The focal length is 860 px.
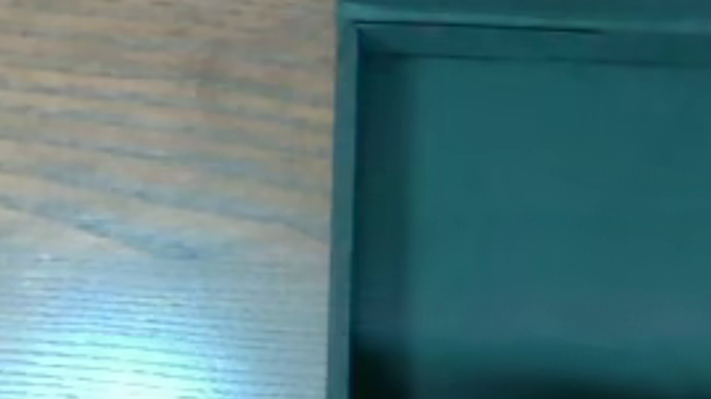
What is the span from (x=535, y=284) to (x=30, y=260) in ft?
0.651

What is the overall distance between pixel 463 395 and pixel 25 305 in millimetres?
176

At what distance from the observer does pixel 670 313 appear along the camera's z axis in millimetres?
344

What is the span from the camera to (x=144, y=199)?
339 mm

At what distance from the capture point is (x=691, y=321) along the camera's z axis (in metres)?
0.345

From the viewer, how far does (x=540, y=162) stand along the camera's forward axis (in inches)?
13.33

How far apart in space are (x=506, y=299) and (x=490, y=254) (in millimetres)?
19

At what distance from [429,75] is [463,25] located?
0.082 m

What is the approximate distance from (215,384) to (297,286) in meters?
0.050

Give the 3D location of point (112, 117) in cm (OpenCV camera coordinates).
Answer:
(-9.5, -3.2, 33.6)

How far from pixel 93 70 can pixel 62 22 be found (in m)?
0.022

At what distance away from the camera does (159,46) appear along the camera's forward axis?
1.096 feet

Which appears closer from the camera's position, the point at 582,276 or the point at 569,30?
the point at 569,30

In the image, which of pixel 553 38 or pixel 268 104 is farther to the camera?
pixel 268 104

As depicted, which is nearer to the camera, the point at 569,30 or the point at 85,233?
the point at 569,30

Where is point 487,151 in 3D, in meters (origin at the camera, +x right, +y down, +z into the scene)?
(0.052, -0.019, 0.338)

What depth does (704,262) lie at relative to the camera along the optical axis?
34.3 cm

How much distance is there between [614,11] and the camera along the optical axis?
25.3cm

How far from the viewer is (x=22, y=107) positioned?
335 millimetres

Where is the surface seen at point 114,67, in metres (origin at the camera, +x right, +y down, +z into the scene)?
(-0.094, -0.052, 0.334)

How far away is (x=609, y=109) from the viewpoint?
1.107 ft
